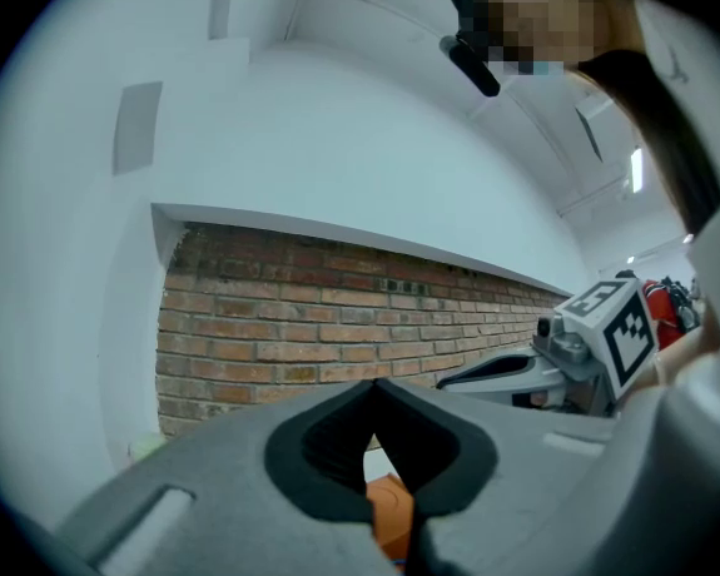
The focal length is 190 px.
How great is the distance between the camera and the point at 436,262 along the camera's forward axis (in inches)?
31.35

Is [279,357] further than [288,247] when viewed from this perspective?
No

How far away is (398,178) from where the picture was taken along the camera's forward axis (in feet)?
2.07

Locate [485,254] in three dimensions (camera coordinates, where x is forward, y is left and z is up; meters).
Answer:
(0.729, -0.551, 0.150)

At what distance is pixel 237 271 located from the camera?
0.51m

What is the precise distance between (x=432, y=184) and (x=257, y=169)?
2.137 feet

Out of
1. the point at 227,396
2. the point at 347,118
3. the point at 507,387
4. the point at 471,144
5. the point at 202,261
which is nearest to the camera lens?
the point at 507,387

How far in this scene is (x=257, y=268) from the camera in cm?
53.6

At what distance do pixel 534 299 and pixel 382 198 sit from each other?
1.46 metres

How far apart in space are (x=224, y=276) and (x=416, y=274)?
2.193 feet

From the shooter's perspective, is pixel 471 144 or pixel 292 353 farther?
pixel 471 144

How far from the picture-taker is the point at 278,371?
48.6 cm

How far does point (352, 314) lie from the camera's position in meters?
0.61

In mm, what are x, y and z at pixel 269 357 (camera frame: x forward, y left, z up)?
(487, 253, -192)

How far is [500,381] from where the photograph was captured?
118mm

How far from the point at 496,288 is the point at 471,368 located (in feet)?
3.42

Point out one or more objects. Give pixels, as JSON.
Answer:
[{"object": "orange box", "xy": [391, 515]}]

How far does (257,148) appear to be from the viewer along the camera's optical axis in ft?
1.49
